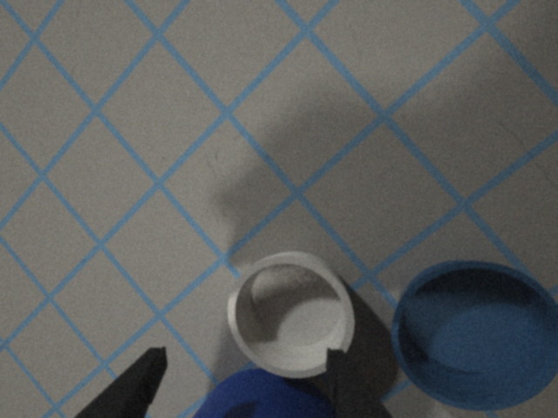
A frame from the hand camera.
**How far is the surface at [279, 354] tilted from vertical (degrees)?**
10 degrees

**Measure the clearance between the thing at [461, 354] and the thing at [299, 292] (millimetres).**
13 mm

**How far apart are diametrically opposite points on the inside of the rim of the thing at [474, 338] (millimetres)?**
51 mm

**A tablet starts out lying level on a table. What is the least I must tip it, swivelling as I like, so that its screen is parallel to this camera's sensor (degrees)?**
15 degrees

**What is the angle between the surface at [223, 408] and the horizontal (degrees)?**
86 degrees

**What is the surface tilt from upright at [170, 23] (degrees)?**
90 degrees

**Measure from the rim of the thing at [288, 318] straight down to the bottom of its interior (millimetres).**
14 mm

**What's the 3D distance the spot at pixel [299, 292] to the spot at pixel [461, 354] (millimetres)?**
68 mm

